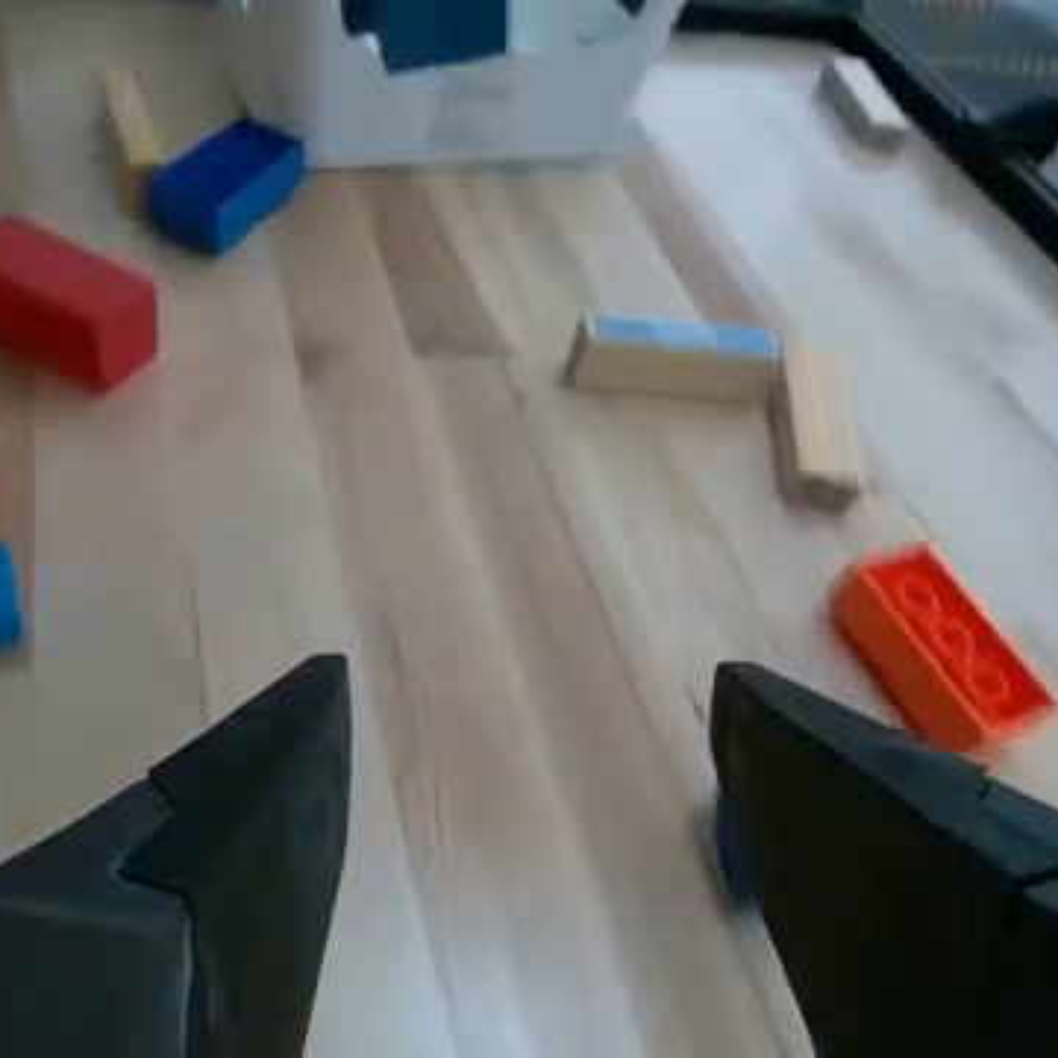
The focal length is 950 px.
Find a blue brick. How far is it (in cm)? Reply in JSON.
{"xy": [230, 180], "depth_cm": 36.4}
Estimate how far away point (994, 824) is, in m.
0.066
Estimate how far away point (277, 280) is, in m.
0.367
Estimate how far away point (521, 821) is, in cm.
24.7
